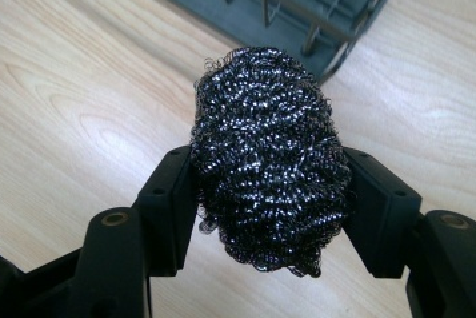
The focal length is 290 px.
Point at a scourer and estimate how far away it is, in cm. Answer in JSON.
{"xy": [267, 156], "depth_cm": 6.8}
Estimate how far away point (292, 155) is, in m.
0.068
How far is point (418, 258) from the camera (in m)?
0.066
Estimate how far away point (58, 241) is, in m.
0.239
